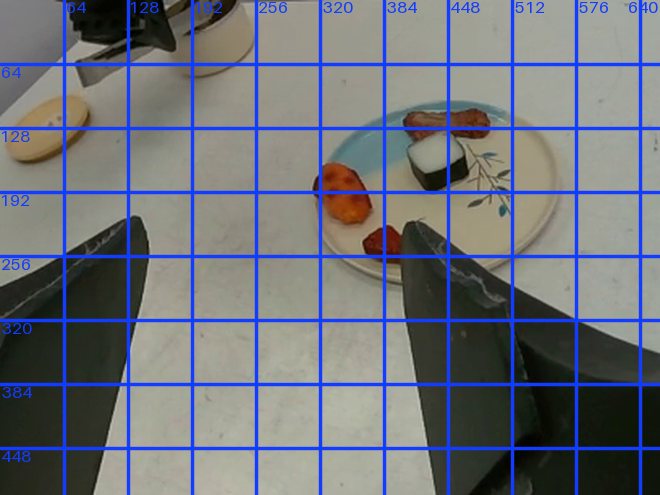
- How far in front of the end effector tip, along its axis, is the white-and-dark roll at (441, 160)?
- ~25.6 centimeters
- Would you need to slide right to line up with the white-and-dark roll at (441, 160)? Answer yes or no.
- yes
